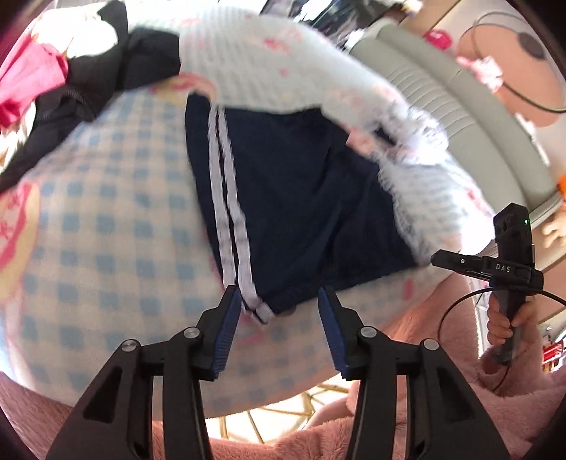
Input: closest to cam between point x=293, y=230 and point x=172, y=254? Answer in JSON.
Output: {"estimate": "point x=172, y=254"}
Input: Which one is closer up, point x=200, y=157 or the blue-and-white checked bedspread at x=106, y=226? Answer in JSON.
Output: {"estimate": "blue-and-white checked bedspread at x=106, y=226"}
Input: Find the distance between point x=158, y=170 and the camera. (in cm) Round it. Answer in JSON.
Output: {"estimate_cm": 17}
Input: Please report the distance between the lens and point x=178, y=246. (in cm) Round it. Answer in JSON.
Output: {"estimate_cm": 16}
